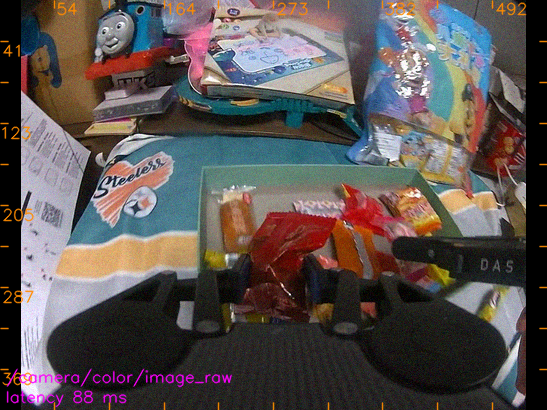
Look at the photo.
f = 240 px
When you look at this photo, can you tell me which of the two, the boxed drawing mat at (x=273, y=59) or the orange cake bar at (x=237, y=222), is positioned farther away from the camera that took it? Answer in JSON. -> {"result": "boxed drawing mat"}
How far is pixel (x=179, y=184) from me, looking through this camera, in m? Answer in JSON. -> {"result_m": 0.352}
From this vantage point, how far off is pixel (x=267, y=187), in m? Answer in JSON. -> {"result_m": 0.350}
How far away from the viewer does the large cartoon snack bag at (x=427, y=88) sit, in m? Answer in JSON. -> {"result_m": 0.377}
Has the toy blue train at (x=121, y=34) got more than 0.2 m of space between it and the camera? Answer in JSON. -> {"result": true}
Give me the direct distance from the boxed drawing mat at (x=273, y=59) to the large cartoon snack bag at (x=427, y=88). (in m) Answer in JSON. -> {"result_m": 0.330}
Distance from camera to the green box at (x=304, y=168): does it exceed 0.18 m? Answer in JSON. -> {"result": true}
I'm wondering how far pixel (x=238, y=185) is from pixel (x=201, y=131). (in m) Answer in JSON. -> {"result_m": 0.200}
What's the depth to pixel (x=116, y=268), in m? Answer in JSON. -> {"result_m": 0.236}
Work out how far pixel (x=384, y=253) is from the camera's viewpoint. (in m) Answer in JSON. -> {"result_m": 0.291}
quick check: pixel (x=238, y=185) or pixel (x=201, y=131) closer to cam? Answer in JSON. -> {"result": "pixel (x=238, y=185)"}
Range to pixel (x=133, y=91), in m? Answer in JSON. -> {"result_m": 0.450}
